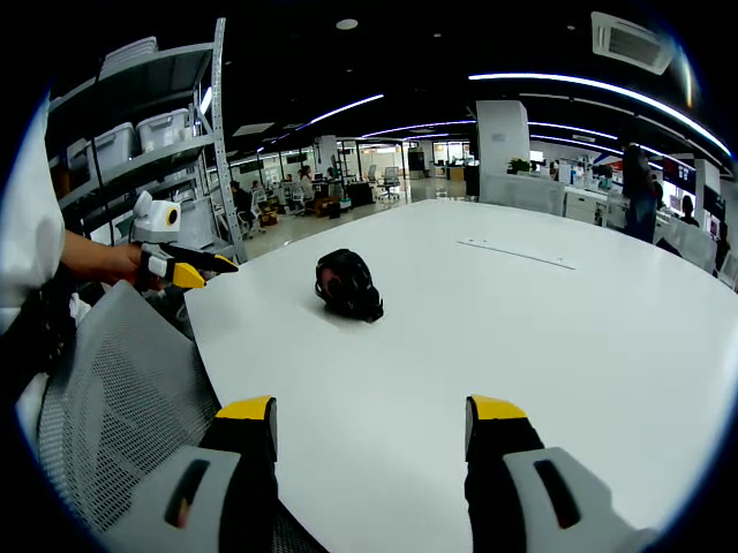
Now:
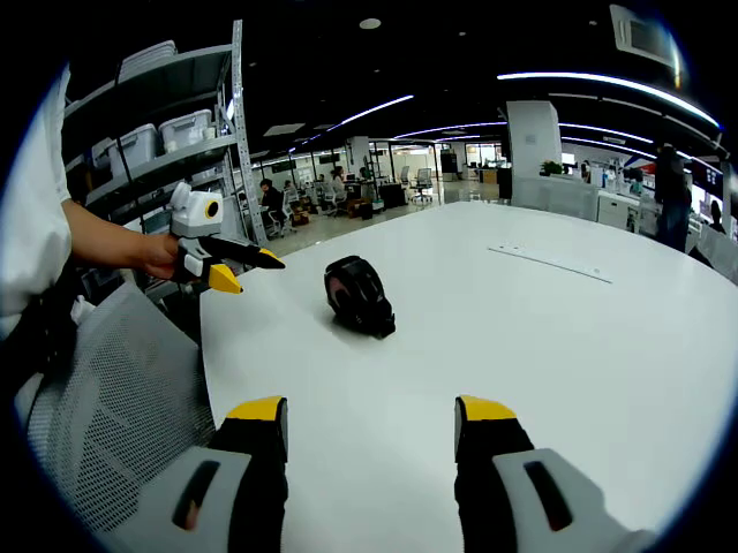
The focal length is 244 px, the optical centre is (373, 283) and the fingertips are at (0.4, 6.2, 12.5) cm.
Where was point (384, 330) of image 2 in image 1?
[374, 314]
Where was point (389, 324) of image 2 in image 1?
[378, 309]
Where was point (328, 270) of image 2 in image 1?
[320, 262]
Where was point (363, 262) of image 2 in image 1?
[353, 254]
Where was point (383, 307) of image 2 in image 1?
[372, 294]
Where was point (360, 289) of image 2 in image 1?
[352, 277]
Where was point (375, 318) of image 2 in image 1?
[365, 304]
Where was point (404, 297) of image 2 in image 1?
[386, 290]
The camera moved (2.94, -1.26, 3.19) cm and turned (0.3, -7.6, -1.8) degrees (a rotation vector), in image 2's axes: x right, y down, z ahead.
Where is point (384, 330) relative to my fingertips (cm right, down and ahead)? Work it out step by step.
Match in image 1: (374, 314)
Lens distortion: small
With the camera's turn undone = (374, 314) rotated by (-0.3, 7.6, 1.8) degrees = (406, 316)
Disparity in x = 406 - 384 = 22 px
Pixels from centre = 406 - 373 = 33 px
Depth = (focal length * move right - pixels from centre * move ahead) / disparity = (244 * 2.94 - 33 * 3.19) / 22 = (717.36 - 105.27) / 22 = 612.09 / 22 = 27.8 cm
Right of the camera = (x - centre x) * depth / focal length = (384 - 373) * 27.8 / 244 = 1.3 cm
Down from the camera = (y - centre y) * depth / focal length = (330 - 283) * 27.8 / 244 = 5.4 cm
From the fingertips = (right, down, depth) - fingertips = (1.3, 5.4, 27.8) - (0.4, 6.2, 12.5) = (0.9, -0.8, 15.3) cm
Is that point where the fingertips would close? no
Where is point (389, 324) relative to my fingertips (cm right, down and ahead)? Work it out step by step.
Match in image 1: (378, 309)
Lens distortion: small
With the camera's turn undone = (378, 309) rotated by (-0.3, 7.6, 1.8) degrees = (410, 311)
Disparity in x = 410 - 389 = 21 px
Pixels from centre = 410 - 373 = 37 px
Depth = (focal length * move right - pixels from centre * move ahead) / disparity = (244 * 2.94 - 37 * 3.19) / 21 = (717.36 - 118.03) / 21 = 599.33 / 21 = 28.5 cm
Right of the camera = (x - centre x) * depth / focal length = (389 - 373) * 28.5 / 244 = 1.9 cm
Down from the camera = (y - centre y) * depth / focal length = (324 - 283) * 28.5 / 244 = 4.8 cm
From the fingertips = (right, down, depth) - fingertips = (1.9, 4.8, 28.5) - (0.4, 6.2, 12.5) = (1.5, -1.4, 16.0) cm
Is that point where the fingertips would close? no
